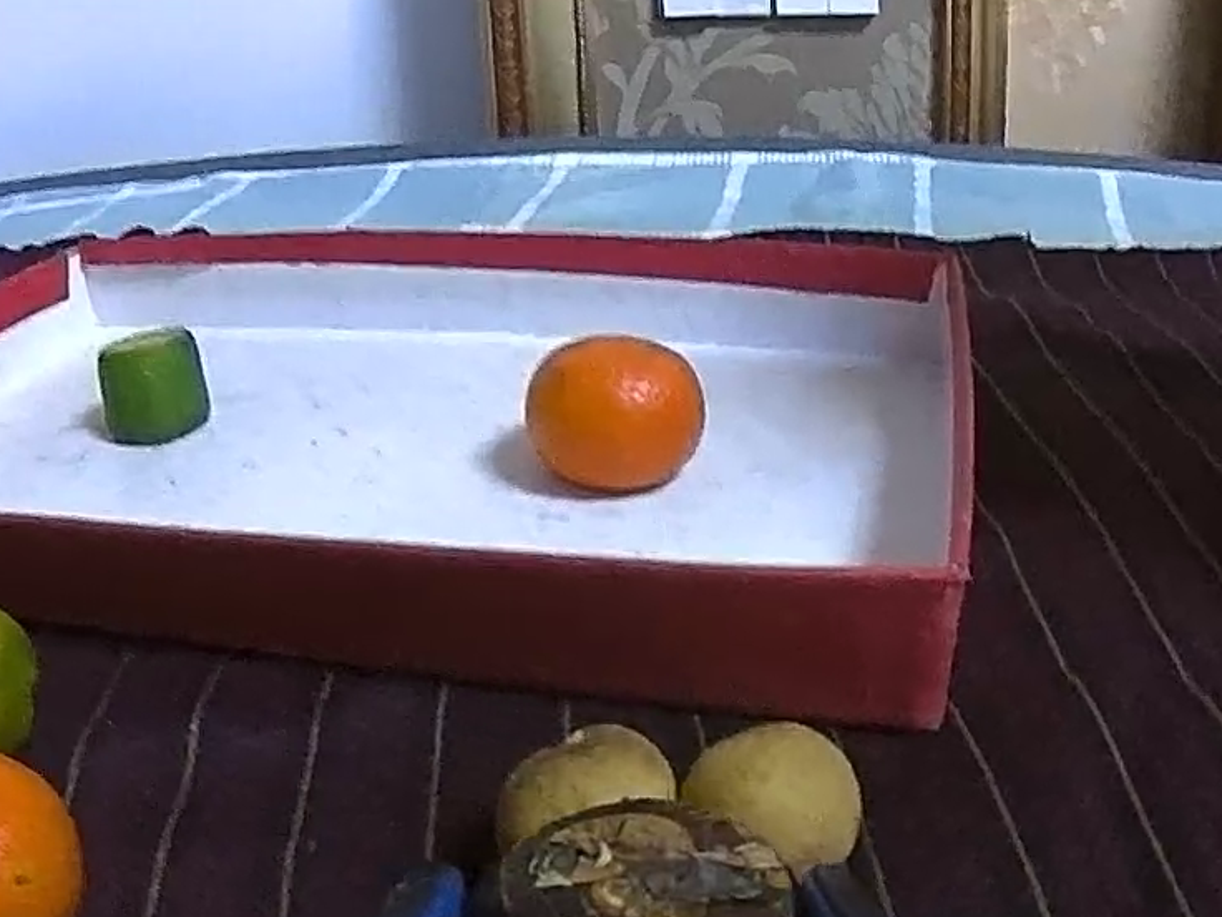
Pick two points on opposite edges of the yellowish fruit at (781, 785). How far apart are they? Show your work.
Physical span ≈ 2.6 cm
Edges: (715, 744), (857, 833)
Span in pixels = √((857 - 715)² + (833 - 744)²) = 168 px
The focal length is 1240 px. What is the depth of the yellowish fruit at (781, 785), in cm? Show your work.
Depth = focal length × physical span / span in pixels = 1240 × 2.6 / 168 = 19.2 cm
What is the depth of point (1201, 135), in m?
1.01
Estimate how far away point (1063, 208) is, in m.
0.52
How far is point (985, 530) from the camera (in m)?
0.28
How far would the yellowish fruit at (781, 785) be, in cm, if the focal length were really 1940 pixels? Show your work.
Depth = focal length × physical span / span in pixels = 1940 × 2.6 / 168 = 30.0 cm
